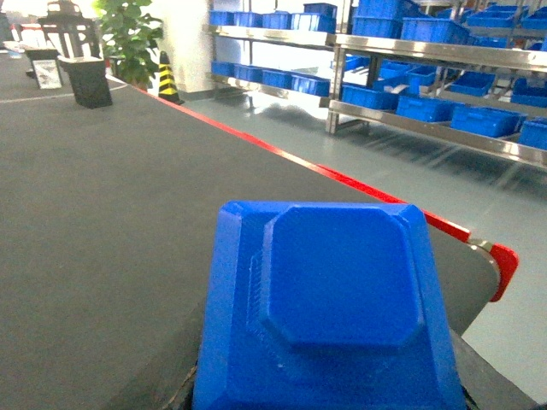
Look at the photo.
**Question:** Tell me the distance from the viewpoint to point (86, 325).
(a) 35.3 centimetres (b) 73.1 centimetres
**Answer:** (a)

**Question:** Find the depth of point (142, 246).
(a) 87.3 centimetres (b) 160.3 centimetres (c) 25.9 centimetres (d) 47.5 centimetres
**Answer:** (d)

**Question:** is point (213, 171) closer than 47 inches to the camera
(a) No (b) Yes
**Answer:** (b)

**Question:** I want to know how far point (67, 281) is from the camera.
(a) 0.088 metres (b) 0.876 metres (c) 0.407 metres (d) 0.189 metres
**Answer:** (c)

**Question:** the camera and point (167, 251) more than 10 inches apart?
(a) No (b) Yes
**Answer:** (b)

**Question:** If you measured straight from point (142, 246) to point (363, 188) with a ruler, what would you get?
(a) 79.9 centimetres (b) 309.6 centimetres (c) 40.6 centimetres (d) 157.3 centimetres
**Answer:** (c)

